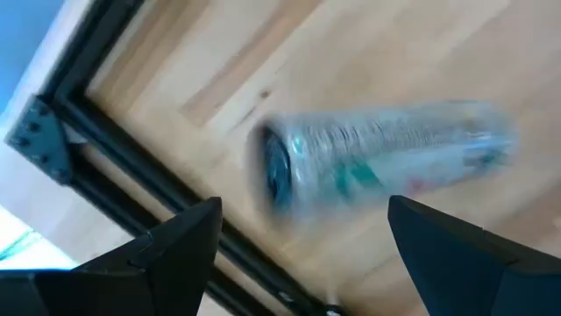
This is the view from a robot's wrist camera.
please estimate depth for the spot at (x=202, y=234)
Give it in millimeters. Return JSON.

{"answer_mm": 86}

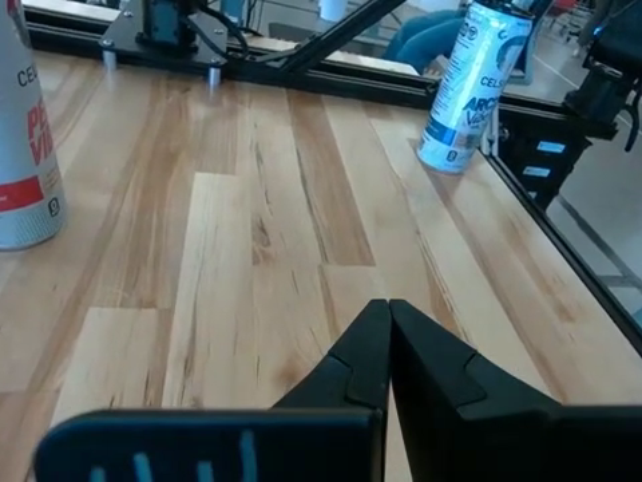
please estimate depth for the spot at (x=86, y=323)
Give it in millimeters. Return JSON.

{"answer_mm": 235}

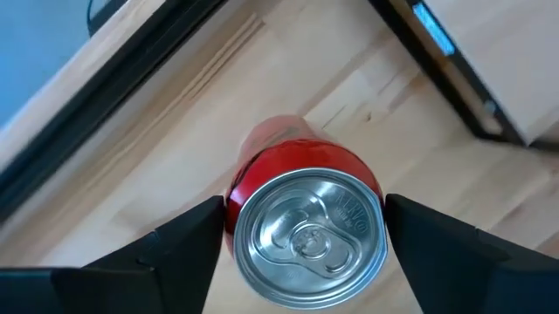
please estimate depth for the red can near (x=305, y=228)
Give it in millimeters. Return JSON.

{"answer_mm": 99}

